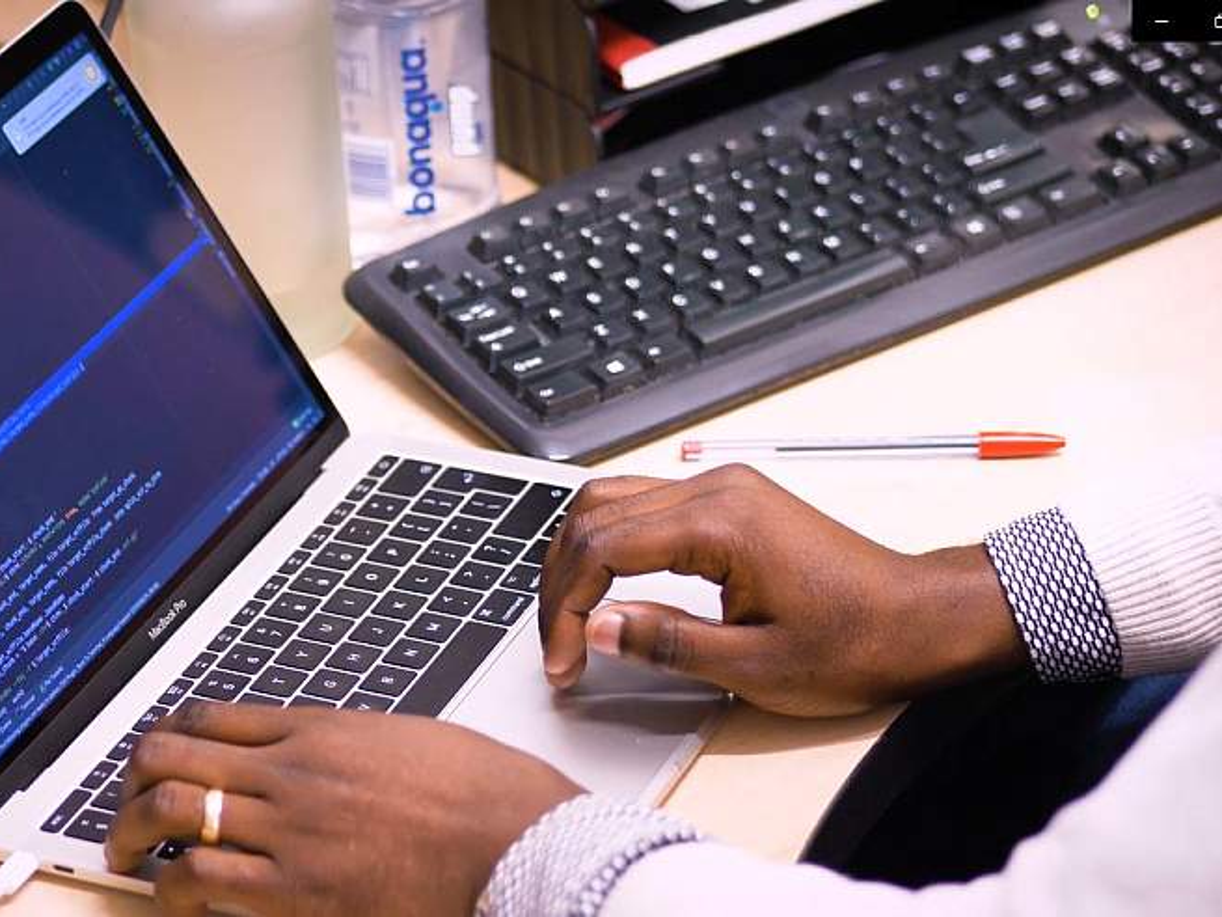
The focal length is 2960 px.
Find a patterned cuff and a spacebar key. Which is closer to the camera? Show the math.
Patterned cuff: pixel (1055, 599), depth ≈ 105.6 cm
Spacebar key: pixel (801, 301), depth ≈ 122.6 cm
Comparison: 105.6 < 122.6
Closer to the camera: patterned cuff
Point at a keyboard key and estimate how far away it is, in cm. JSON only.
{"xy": [451, 670], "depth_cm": 106.9}
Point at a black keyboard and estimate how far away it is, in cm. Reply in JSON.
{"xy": [366, 612], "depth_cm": 109.8}
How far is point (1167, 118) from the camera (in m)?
1.313
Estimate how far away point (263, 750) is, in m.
0.998
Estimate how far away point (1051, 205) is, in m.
1.268
